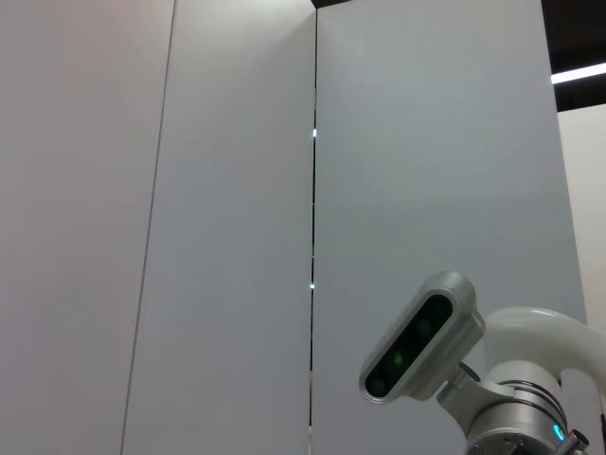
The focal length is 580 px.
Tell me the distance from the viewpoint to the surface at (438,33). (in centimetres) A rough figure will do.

Somewhere near 100 centimetres.

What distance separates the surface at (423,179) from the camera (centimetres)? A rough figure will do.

I'd estimate 94 centimetres.

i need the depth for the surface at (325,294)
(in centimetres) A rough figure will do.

Its depth is about 96 centimetres.

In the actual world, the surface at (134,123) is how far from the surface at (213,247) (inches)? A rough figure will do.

Roughly 7 inches.

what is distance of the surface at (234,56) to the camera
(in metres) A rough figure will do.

I'd estimate 0.83 metres.

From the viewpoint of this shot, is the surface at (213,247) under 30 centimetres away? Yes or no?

no

